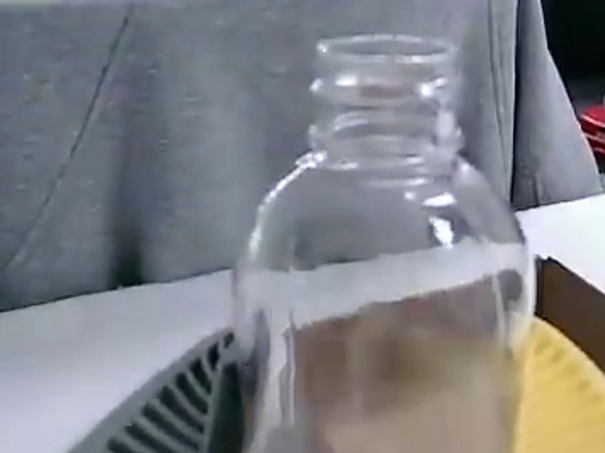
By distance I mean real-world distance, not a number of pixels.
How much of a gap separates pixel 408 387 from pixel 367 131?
0.03m

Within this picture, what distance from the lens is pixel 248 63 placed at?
44.1 cm

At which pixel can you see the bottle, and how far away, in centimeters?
[379,333], 9.8 centimeters

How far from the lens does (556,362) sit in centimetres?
11.2

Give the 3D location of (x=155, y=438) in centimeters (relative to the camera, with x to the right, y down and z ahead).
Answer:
(-1.8, 2.6, 9.8)

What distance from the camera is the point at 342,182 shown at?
3.92 inches

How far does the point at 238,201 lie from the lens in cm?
47.5

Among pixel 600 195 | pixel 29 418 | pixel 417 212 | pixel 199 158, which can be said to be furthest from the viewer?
pixel 600 195

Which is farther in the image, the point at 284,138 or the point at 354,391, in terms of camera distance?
the point at 284,138

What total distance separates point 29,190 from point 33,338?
0.274 feet

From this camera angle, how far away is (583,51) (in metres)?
1.64

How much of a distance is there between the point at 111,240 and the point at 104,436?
382mm

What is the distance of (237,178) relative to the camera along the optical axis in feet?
1.54

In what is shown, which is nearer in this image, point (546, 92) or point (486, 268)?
point (486, 268)

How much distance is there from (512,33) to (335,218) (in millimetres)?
433

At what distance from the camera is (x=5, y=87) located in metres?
0.42

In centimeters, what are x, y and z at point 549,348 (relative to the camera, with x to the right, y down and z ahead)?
(3.7, 1.8, 11.5)

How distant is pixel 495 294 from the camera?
10.1 centimetres
